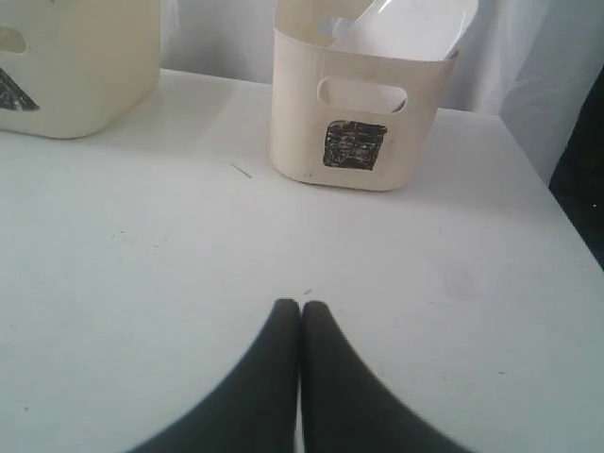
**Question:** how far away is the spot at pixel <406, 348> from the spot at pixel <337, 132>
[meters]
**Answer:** approximately 0.195 meters

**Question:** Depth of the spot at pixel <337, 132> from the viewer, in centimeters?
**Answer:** approximately 42.2 centimeters

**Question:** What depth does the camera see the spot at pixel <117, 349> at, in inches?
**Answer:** approximately 12.0 inches

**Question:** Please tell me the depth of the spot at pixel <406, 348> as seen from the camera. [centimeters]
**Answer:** approximately 33.0 centimeters

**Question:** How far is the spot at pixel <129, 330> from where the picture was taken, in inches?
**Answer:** approximately 12.4 inches

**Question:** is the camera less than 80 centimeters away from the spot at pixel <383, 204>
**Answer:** yes

